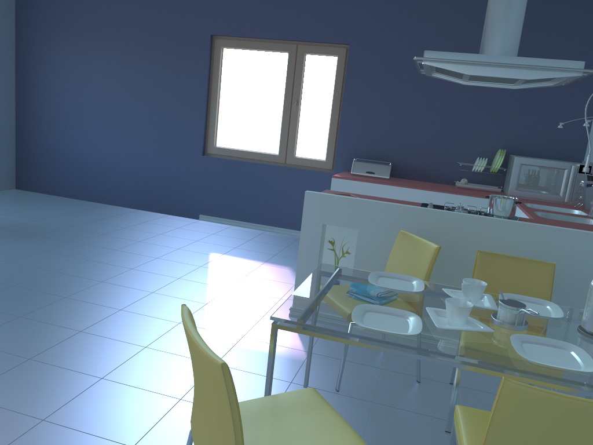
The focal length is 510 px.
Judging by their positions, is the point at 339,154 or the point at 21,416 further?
the point at 339,154

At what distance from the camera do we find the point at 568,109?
4556mm

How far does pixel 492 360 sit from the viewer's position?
1.49 metres

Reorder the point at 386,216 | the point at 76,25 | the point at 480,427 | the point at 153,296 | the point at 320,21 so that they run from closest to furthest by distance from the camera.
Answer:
the point at 480,427 → the point at 386,216 → the point at 153,296 → the point at 320,21 → the point at 76,25

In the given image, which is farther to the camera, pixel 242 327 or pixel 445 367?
pixel 242 327

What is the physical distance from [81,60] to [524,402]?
5950 millimetres

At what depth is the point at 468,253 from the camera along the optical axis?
2857 millimetres

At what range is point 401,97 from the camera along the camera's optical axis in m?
4.93

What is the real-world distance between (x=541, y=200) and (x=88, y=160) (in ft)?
15.9

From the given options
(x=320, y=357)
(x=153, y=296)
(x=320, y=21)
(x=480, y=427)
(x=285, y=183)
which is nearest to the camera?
(x=480, y=427)

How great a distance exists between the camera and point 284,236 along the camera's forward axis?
5376mm

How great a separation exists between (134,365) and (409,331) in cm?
142

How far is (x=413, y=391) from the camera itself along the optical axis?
2.46 meters

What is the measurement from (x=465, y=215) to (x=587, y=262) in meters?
0.66

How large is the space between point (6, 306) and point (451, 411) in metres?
2.45

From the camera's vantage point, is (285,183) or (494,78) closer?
(494,78)

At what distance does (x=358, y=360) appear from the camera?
8.93 ft

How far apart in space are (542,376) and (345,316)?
0.60m

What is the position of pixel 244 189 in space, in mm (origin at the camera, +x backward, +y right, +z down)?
(-5522, -557, -358)

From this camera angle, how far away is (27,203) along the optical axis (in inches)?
221

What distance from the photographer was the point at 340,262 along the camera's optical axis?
11.3 ft

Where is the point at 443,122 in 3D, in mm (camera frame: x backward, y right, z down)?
(-4863, 1390, -946)

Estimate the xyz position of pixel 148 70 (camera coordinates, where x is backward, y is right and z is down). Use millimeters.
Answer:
(-5604, -1615, -1653)
